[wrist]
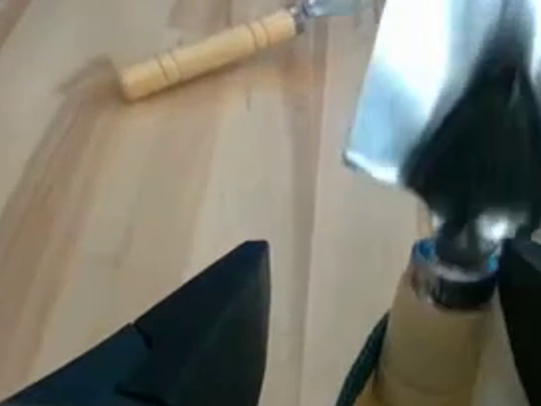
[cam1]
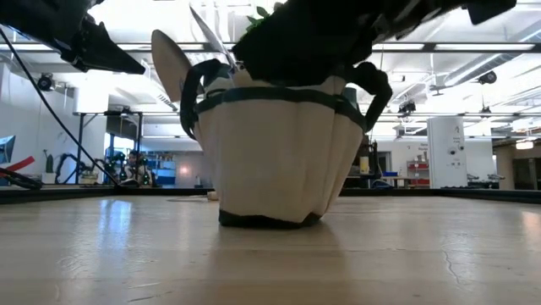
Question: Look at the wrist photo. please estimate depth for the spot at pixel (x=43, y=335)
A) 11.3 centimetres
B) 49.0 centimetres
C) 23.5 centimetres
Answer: C

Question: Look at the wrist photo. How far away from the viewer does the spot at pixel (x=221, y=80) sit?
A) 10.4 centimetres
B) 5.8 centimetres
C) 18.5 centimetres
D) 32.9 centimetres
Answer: D

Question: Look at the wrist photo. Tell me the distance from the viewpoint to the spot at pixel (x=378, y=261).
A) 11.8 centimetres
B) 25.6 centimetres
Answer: B

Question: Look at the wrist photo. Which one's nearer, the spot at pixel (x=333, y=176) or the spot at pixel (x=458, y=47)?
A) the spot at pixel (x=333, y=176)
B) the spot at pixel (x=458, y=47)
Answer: B

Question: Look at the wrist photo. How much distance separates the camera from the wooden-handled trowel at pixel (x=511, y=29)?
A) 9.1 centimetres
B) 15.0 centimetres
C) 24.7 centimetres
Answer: A

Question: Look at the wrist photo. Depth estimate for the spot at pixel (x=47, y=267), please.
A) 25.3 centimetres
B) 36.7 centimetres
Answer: A

